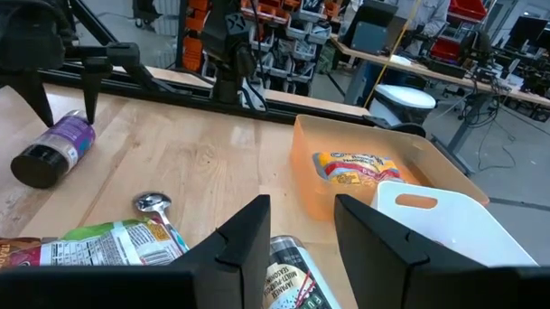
Let me know the depth of the surface at [41, 248]. I need it in cm.
=> 22.8 cm
The surface at [236, 34] and the surface at [54, 233]: which is further from the camera?
=> the surface at [236, 34]
What's the camera depth reading for the surface at [92, 220]? I need it in cm.
=> 29.9 cm
Is the surface at [237, 177] located more distant from the camera compared to the surface at [400, 19]?
=> no
Compute the norm of the vector from the surface at [513, 72] to the surface at [236, 34]. I need it in cm.
=> 297.2 cm
